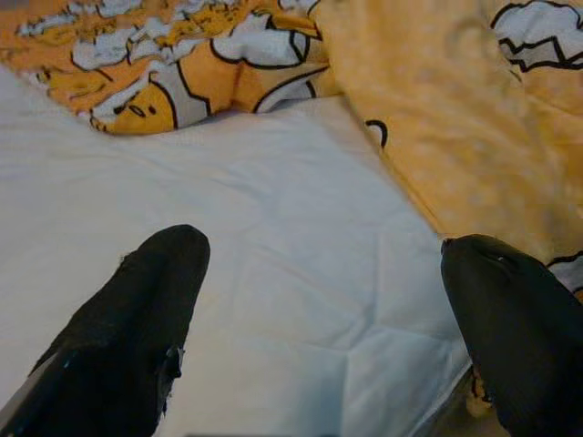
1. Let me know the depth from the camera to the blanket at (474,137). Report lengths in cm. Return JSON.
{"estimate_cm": 34}
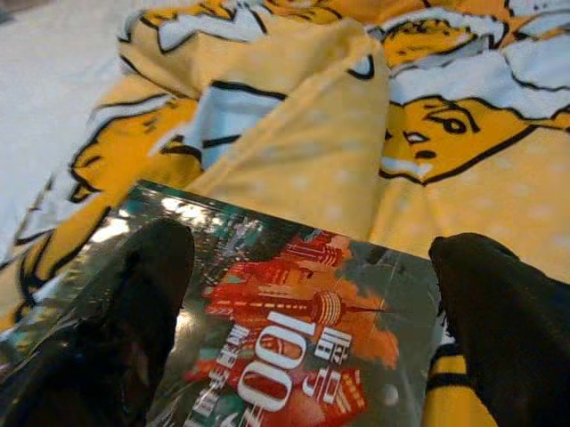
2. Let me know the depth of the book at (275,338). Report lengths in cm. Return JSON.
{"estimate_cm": 17}
